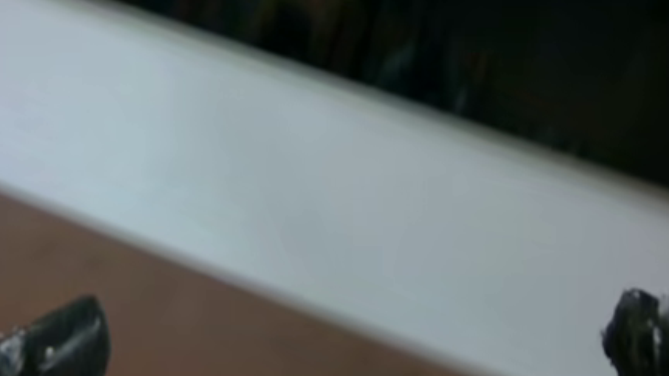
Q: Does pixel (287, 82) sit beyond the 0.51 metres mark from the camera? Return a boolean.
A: True
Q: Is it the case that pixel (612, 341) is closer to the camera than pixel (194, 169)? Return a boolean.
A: True
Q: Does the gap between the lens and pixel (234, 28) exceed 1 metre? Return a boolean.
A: False
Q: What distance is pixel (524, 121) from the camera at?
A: ~0.763 metres
